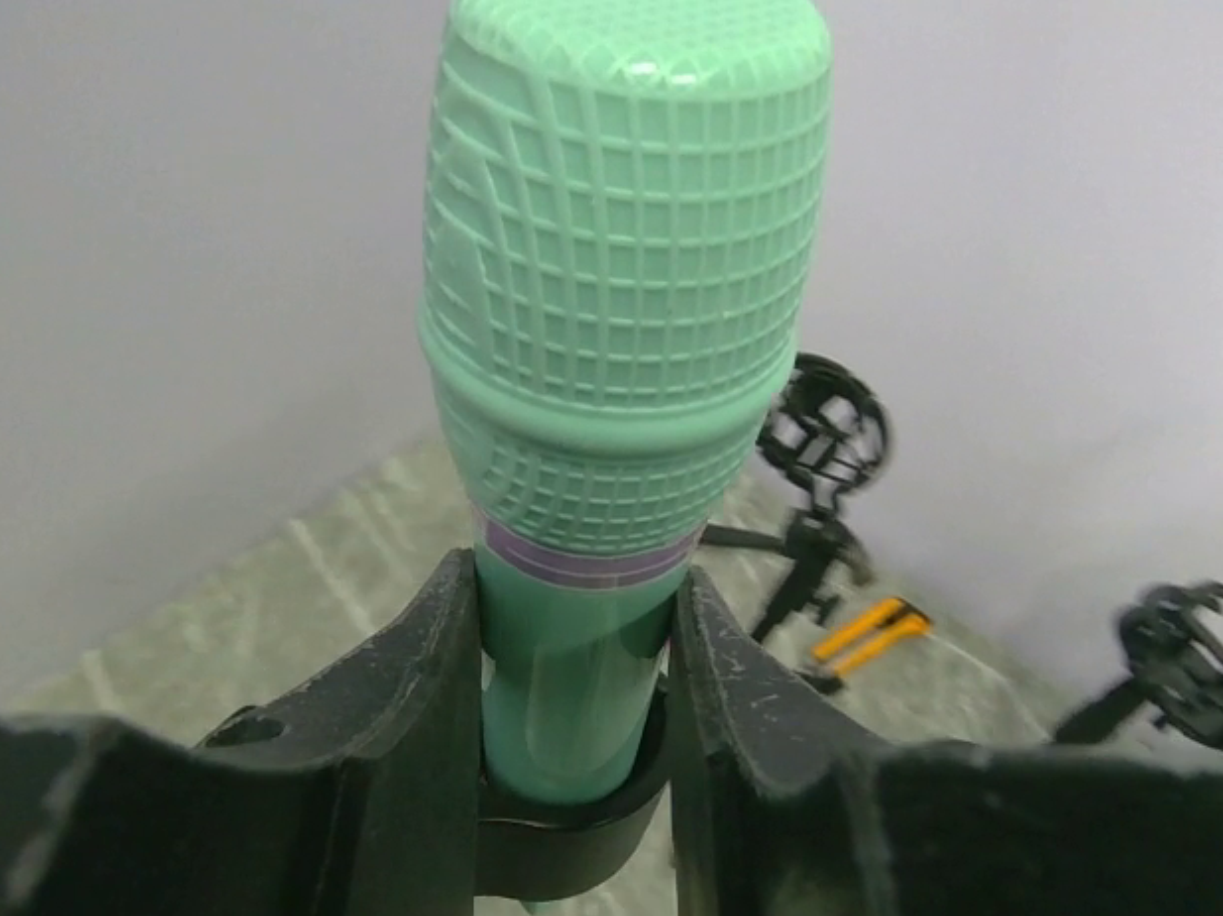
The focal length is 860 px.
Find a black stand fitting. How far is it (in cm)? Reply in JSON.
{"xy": [823, 441], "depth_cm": 50.6}
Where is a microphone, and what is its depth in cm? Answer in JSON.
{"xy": [625, 110], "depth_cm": 6.9}
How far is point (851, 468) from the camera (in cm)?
50.4
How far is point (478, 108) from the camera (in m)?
0.073
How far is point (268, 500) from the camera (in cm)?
56.2
